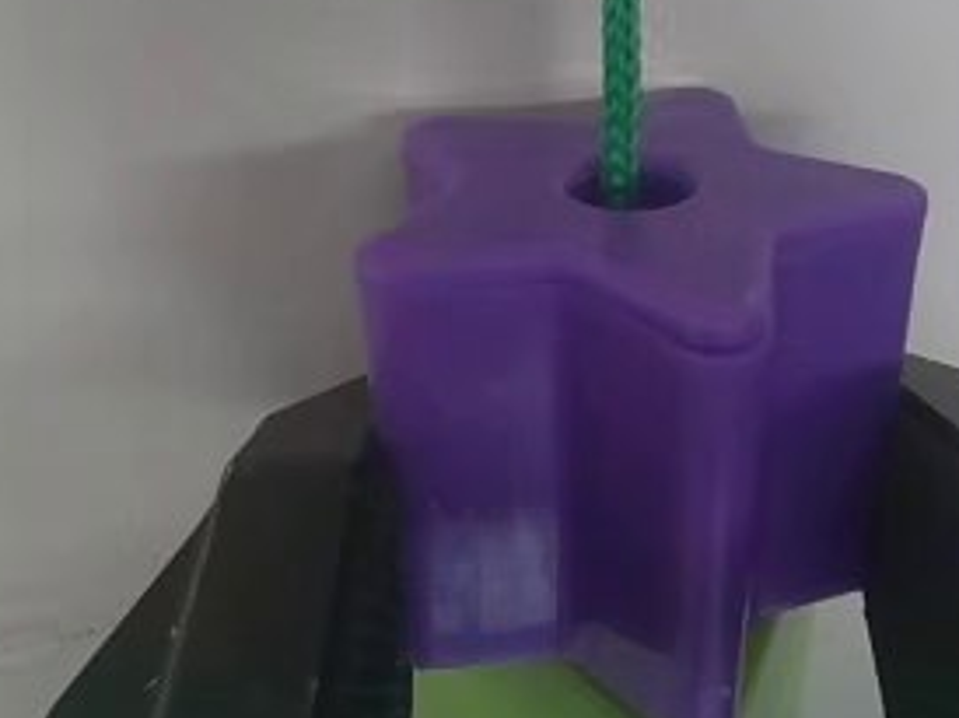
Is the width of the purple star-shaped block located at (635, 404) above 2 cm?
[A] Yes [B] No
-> A
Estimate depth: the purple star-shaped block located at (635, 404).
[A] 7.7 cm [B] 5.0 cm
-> A
